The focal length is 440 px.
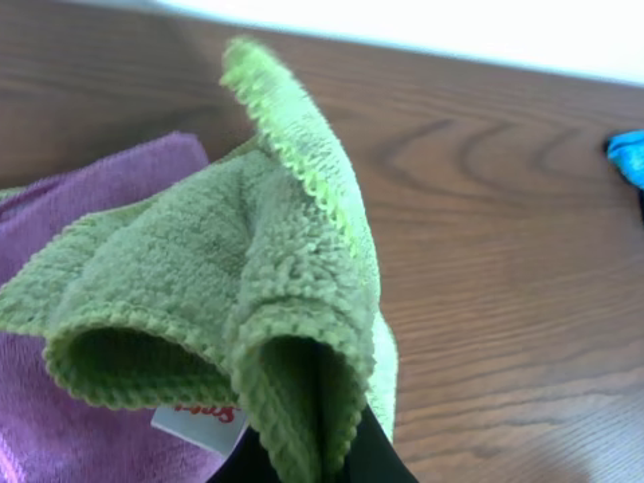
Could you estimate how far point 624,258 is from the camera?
1.616ft

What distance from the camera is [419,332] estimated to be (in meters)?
0.34

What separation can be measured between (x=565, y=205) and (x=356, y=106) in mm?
260

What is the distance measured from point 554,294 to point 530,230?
2.61 inches

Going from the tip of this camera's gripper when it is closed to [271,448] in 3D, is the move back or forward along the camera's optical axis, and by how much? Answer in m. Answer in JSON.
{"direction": "back", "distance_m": 0.034}

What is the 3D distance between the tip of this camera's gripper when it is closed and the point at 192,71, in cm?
26.7

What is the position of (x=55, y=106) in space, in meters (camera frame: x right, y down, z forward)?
(-0.158, -0.080, 0.252)

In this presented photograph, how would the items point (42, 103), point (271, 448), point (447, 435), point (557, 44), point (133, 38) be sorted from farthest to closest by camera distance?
point (557, 44) → point (447, 435) → point (133, 38) → point (42, 103) → point (271, 448)

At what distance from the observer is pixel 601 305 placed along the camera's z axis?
456 mm

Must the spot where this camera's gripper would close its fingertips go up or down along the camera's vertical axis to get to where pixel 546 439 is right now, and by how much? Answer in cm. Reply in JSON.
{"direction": "down", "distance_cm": 13.9}

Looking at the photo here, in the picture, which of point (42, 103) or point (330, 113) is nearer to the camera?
point (42, 103)

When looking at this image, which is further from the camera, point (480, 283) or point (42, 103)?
point (480, 283)

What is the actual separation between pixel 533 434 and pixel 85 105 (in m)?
0.42

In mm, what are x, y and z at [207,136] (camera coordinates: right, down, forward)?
(-78, -71, 293)

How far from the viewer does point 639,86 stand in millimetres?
590

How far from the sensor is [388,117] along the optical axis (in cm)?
37.1

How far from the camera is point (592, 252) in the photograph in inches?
18.34

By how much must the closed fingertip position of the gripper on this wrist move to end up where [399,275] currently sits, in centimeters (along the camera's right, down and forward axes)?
(6.3, -0.7, 24.8)

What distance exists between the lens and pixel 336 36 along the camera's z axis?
0.37 m

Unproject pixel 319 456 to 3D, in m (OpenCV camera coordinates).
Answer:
(0.000, 0.034, 0.068)

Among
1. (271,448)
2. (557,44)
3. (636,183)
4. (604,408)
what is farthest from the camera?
(636,183)

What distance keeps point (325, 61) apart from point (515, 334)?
0.29 meters

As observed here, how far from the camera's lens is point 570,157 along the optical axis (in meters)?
0.48

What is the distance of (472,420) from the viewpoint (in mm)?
348

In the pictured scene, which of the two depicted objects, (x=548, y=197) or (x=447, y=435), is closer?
(x=447, y=435)

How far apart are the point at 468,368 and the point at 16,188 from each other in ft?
1.10

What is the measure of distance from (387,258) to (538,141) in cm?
24.4
